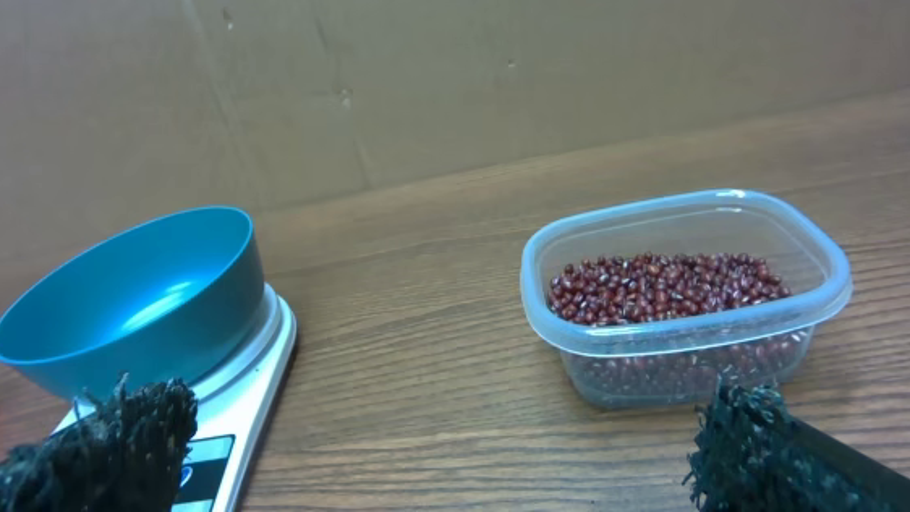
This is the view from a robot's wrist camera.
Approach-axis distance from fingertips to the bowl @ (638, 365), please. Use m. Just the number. 0.136
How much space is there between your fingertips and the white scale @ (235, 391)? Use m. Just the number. 0.298
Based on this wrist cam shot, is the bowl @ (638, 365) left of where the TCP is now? no
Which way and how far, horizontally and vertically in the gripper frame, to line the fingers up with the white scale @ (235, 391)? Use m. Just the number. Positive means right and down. (-0.144, 0.176)
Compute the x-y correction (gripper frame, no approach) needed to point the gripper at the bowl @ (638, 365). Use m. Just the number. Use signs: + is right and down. (0.092, 0.104)
